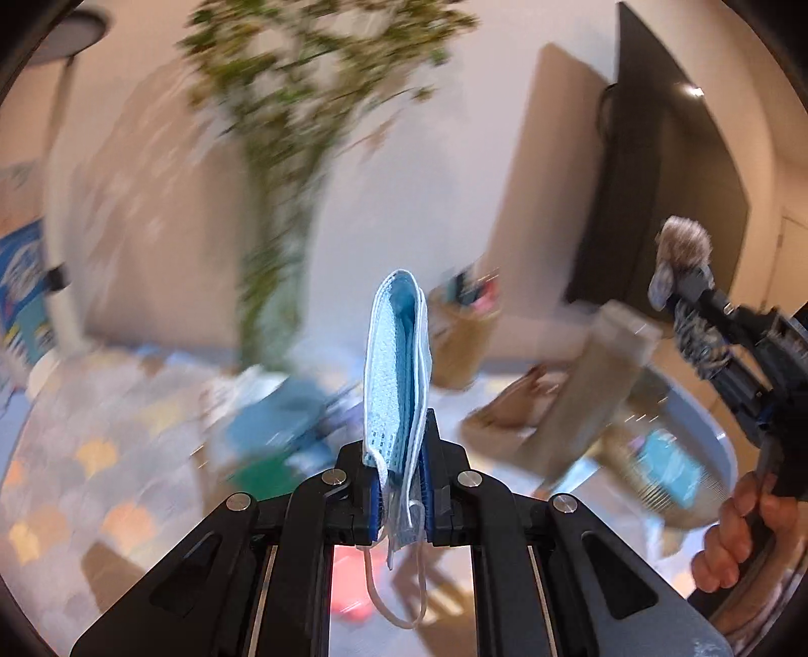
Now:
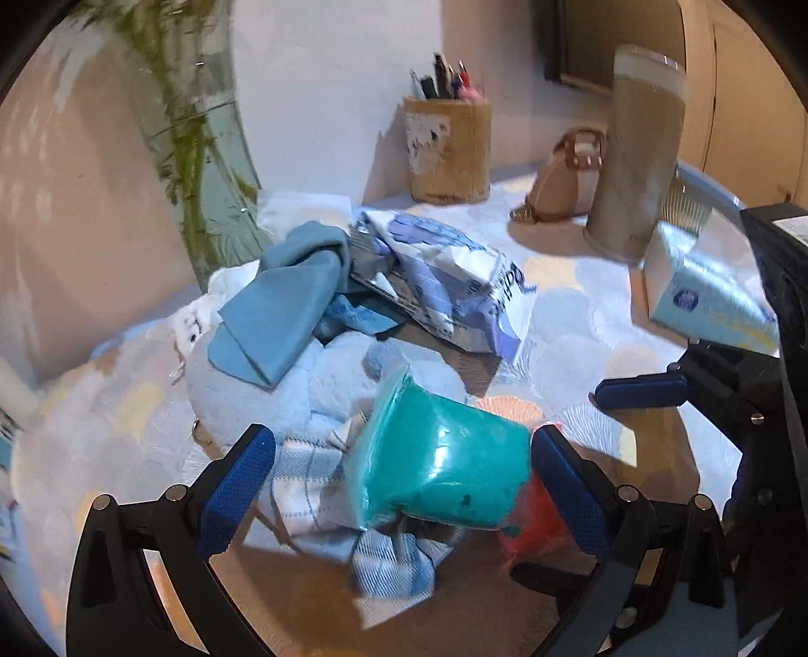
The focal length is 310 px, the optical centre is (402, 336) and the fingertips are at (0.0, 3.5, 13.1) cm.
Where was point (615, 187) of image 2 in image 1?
[557, 419]
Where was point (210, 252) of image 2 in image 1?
[253, 345]
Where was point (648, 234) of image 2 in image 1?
[570, 461]
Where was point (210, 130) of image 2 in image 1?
[285, 271]
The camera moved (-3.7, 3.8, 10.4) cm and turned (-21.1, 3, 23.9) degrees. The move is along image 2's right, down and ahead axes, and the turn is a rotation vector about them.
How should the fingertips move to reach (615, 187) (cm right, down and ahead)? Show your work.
Same point in image 1: (557, 419)
Lens distortion: too large to triangulate
Depth ≈ 19.5 cm
Right of the camera ≈ 18.2 cm
Down from the camera ≈ -12.6 cm
Offset = (right, down, depth) − fingertips = (18.2, -12.6, 19.5) − (0.0, 3.5, 13.1) = (18.2, -16.1, 6.4) cm
Would closing now pinch that exact spot? no
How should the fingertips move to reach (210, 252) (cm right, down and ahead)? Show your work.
Same point in image 1: (253, 345)
Lens distortion: too large to triangulate
Depth ≈ 21.1 cm
Right of the camera ≈ -15.6 cm
Down from the camera ≈ -6.8 cm
Offset = (right, down, depth) − fingertips = (-15.6, -6.8, 21.1) − (0.0, 3.5, 13.1) = (-15.6, -10.3, 8.0) cm
Would closing now pinch that exact spot? no
